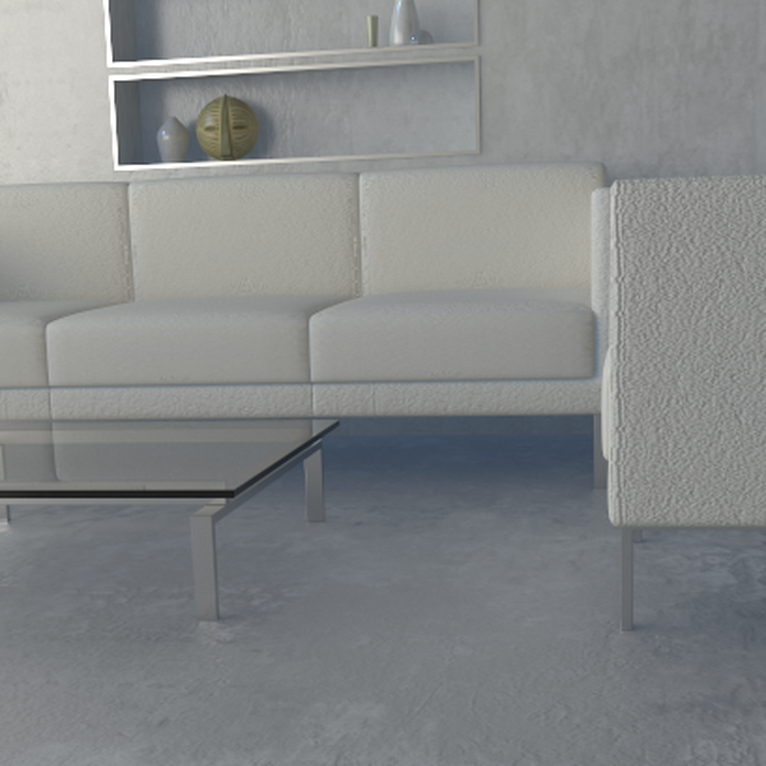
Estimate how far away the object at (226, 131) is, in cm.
424.8
